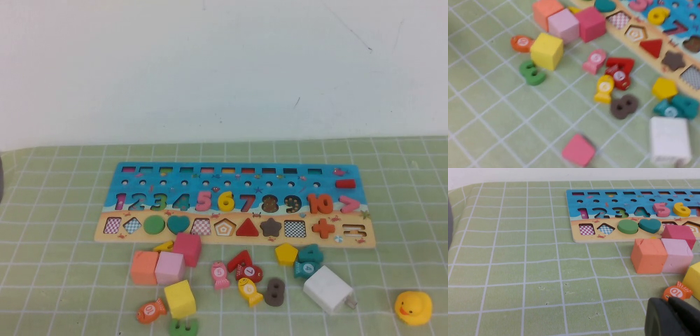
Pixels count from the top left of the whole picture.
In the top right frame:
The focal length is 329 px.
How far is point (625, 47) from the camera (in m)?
0.51
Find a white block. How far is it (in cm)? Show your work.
Position in the image: (670, 140)
Edges: (670, 117), (670, 163)
Apparent span = 163 - 117 = 46 px
Actual span ≈ 5.6 cm
Distance from the camera = focal length * actual span / apparent span = 329 * 5.6 / 46 = 40.1 cm
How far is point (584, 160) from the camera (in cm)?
40.1
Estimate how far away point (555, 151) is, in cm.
41.7
